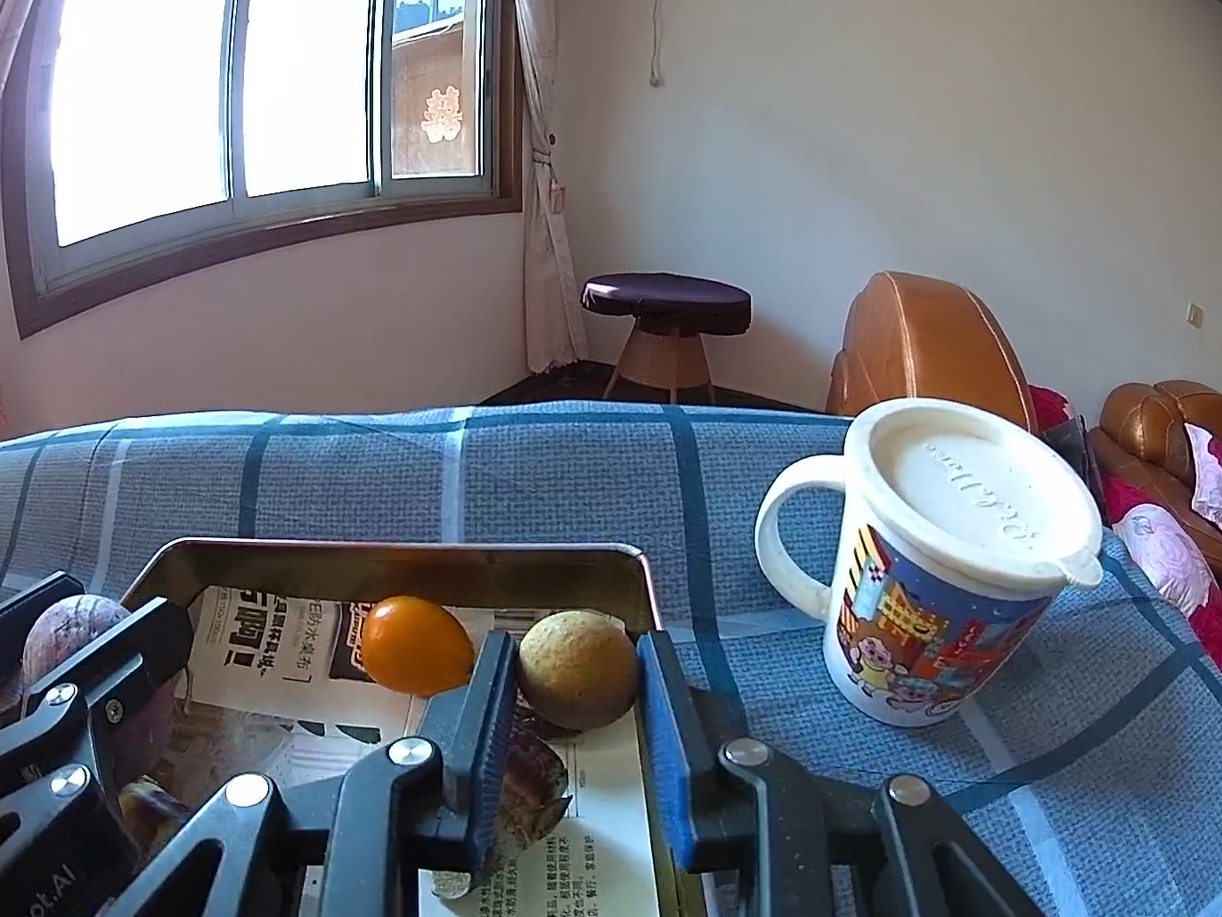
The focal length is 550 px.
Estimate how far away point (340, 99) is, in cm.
120.7
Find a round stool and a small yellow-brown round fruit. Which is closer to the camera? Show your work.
Round stool: at (677, 308), depth ≈ 167.7 cm
Small yellow-brown round fruit: at (577, 658), depth ≈ 10.8 cm
Depths: 10.8 < 167.7
Answer: small yellow-brown round fruit
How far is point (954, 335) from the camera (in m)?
0.846
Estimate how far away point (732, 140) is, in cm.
177.1
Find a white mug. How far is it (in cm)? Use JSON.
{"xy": [968, 521], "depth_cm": 13.5}
